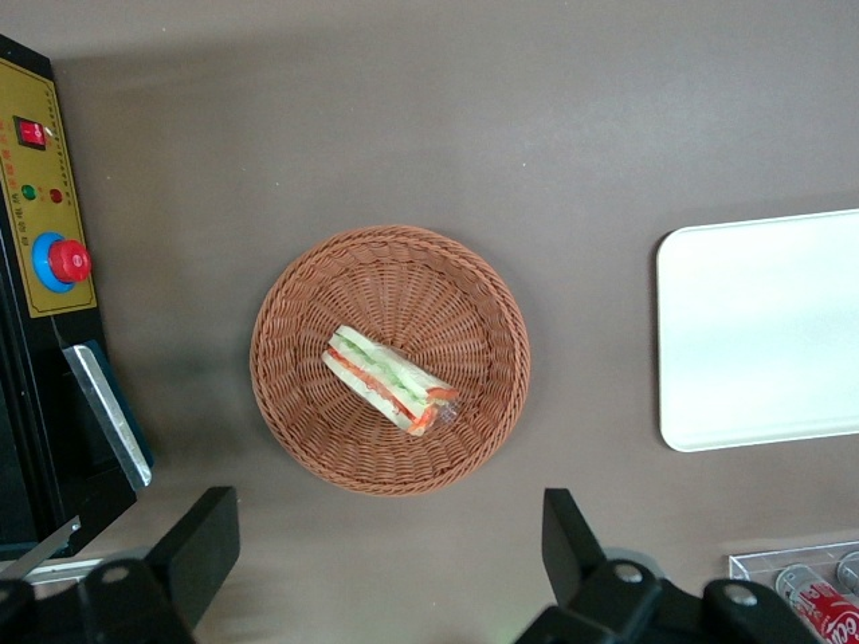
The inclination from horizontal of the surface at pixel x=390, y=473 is 57 degrees.
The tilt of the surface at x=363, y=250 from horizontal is 60 degrees.
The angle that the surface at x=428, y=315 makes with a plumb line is 89 degrees.
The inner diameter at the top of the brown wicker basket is 27.3 cm.
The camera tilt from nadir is 10 degrees.
